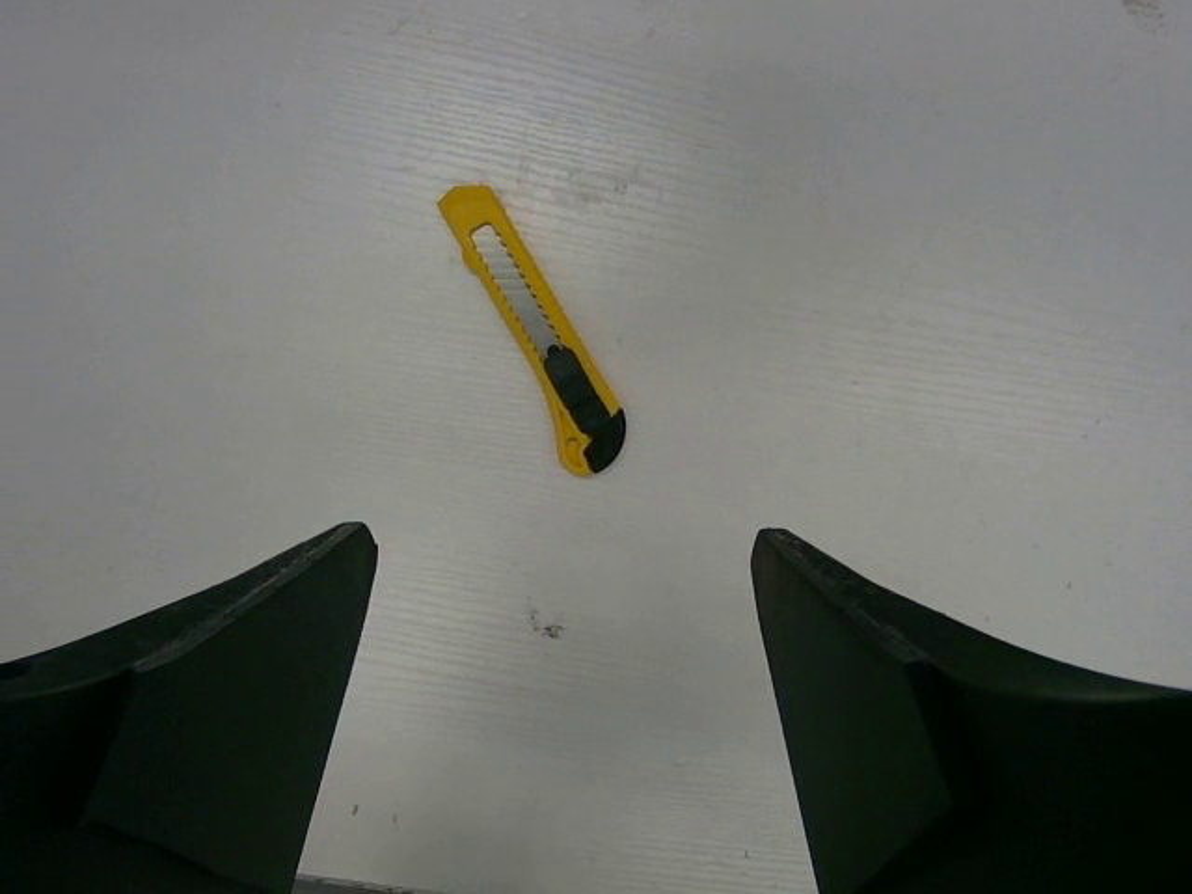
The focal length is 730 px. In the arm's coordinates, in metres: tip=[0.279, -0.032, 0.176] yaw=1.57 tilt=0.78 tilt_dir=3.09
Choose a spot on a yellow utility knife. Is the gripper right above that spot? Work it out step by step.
Yellow utility knife: at (585, 410)
Where the gripper would land: (558, 460)
Error right in the picture: about 0.011 m
Error up in the picture: about 0.021 m
Picture right, in the arm's axes = (cos(yaw), sin(yaw)) = (cos(1.57), sin(1.57)) = (0.001, 1.000)
Picture up, in the arm's axes = (-sin(yaw), cos(yaw)) = (-1.000, 0.001)
Move = error right * picture right + error up * picture up = 0.011 * (0.001, 1.000) + 0.021 * (-1.000, 0.001) = (-0.021, 0.011) m
Target = tip + move = (0.279, -0.032) + (-0.021, 0.011) = (0.258, -0.021) m
Distance to move = sqrt((-0.021)^2 + 0.011^2) = 0.024 m
Lined up (within 0.02 m)? 0.024 >= 0.02, so no
